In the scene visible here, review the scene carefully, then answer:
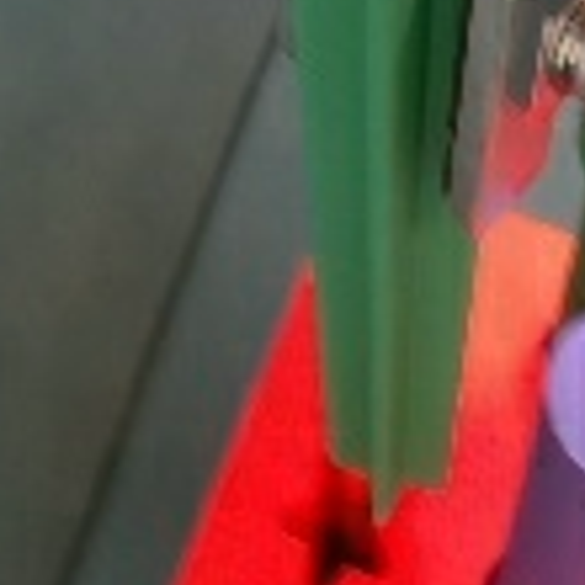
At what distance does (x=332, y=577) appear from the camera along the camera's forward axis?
27.9cm

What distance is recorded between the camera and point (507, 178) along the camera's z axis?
0.13 m

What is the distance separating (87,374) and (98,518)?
42mm

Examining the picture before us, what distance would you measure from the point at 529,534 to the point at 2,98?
0.781ft

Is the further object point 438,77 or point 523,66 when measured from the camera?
point 438,77

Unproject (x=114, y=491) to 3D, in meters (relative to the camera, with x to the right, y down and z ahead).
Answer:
(-0.070, 0.059, 0.338)

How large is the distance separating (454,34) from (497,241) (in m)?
0.20

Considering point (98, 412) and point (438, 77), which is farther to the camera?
point (98, 412)

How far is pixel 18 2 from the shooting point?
34.3 cm

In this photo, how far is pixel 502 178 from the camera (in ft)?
0.42

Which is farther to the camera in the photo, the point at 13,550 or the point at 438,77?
the point at 13,550

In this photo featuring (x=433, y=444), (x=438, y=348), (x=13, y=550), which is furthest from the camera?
(x=13, y=550)

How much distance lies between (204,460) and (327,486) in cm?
7.5

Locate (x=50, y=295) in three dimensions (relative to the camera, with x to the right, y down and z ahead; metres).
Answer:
(-0.094, 0.001, 0.332)

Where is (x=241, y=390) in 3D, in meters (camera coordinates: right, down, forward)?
(-0.020, 0.031, 0.354)

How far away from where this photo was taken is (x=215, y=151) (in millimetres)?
401

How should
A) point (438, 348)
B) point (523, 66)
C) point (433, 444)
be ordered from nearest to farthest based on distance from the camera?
point (523, 66), point (438, 348), point (433, 444)

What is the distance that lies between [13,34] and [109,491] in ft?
0.47

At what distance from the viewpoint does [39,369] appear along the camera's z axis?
0.33 metres

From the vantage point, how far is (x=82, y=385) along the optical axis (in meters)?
0.34

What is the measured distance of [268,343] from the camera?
1.191 ft

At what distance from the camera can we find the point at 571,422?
171 millimetres

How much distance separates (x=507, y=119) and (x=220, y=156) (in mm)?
294
